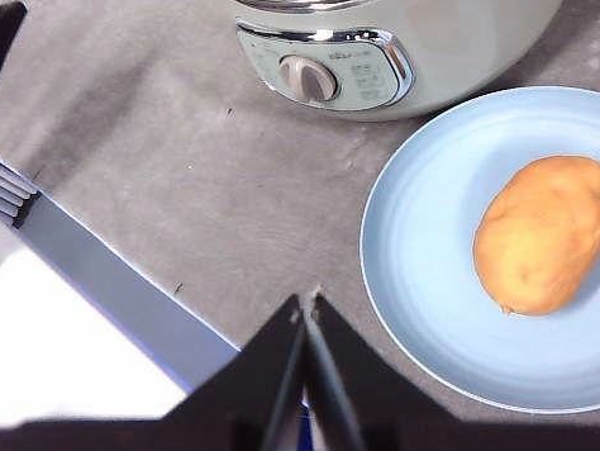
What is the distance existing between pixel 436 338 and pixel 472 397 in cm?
4.2

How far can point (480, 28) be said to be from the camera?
0.333m

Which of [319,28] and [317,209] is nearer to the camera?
[319,28]

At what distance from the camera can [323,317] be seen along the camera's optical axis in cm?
11.8

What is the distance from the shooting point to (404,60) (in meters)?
0.335

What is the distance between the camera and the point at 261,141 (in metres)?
0.465

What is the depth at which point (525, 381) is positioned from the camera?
1.044 ft

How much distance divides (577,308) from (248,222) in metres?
0.233

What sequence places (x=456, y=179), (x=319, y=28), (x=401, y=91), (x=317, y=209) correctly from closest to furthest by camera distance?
(x=319, y=28) < (x=401, y=91) < (x=456, y=179) < (x=317, y=209)

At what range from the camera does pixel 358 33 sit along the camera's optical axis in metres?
0.320

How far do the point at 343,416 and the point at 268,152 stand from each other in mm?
384

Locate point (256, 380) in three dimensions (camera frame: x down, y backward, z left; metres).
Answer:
(0.024, -0.091, 0.007)

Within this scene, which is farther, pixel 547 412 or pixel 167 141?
pixel 167 141

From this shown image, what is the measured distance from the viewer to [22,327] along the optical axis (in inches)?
19.45

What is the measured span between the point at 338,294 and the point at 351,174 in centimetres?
9.1

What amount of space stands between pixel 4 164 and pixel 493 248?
49.3 centimetres

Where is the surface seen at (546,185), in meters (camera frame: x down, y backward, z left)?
(-0.021, -0.302, -0.131)

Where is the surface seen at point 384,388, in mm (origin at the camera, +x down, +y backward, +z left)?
(25, -89, -13)

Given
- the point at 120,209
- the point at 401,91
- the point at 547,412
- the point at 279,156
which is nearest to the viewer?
the point at 547,412

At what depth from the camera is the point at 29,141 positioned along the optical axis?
1.902ft

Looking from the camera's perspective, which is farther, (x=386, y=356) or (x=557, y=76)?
(x=557, y=76)

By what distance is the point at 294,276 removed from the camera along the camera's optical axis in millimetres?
406

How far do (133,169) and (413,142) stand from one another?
0.258 m
